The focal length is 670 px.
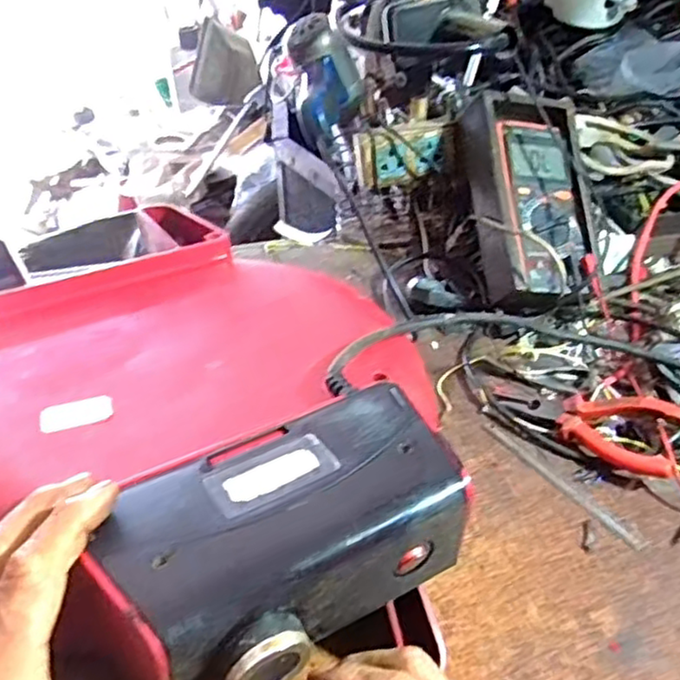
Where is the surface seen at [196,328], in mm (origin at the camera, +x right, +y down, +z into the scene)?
(-97, -7, 461)

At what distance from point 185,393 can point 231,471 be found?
9.6cm

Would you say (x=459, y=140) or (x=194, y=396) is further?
(x=459, y=140)

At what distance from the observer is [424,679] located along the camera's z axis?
0.926 feet

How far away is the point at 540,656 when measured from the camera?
0.374 metres

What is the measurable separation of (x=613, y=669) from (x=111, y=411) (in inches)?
12.48

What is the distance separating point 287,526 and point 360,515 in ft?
0.103

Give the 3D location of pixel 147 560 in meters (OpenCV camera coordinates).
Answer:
(-0.076, 0.088, 0.269)

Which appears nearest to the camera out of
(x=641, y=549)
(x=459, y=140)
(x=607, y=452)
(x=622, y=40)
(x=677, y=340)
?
(x=641, y=549)

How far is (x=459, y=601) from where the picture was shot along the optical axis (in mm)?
406

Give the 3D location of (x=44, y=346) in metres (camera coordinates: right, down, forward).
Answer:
(-0.192, 0.004, 0.447)

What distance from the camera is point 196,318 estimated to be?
0.472m

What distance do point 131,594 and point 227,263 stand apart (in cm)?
32.9

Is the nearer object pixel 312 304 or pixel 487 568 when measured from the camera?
pixel 487 568

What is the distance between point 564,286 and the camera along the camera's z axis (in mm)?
609

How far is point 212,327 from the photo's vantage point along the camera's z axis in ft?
1.509

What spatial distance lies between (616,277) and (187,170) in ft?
5.243

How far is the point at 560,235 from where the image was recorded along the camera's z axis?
644 millimetres

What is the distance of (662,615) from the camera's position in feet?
1.303

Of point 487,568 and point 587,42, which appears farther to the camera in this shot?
point 587,42

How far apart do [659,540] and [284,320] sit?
29.1 cm

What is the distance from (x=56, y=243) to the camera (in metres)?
2.186

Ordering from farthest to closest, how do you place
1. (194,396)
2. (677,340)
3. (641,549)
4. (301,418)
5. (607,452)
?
1. (677,340)
2. (607,452)
3. (641,549)
4. (194,396)
5. (301,418)
